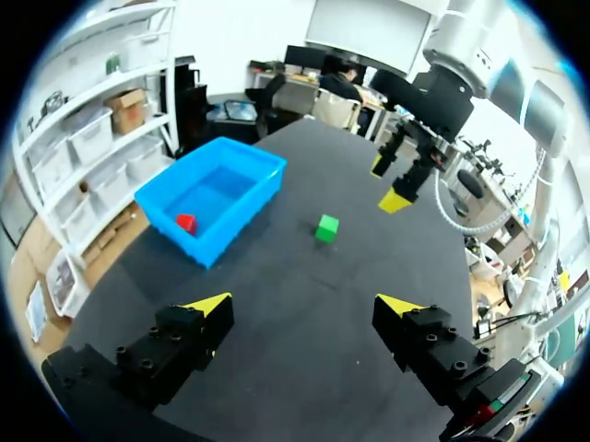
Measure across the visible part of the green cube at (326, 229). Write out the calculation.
Actual span ≈ 4.4 cm
Edges: (322, 241), (331, 217)
Span in pixels = √((331 - 322)² + (241 - 217)²) = 26 px
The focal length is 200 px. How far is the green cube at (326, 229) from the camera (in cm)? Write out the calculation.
Distance = focal length · actual span / span in pixels = 200 · 4.4 / 26 = 33.8 cm
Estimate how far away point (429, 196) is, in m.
0.555
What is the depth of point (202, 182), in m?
0.356
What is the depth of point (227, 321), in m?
0.097
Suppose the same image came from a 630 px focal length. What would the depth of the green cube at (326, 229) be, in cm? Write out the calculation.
Distance = focal length · actual span / span in pixels = 630 · 4.4 / 26 = 106.6 cm
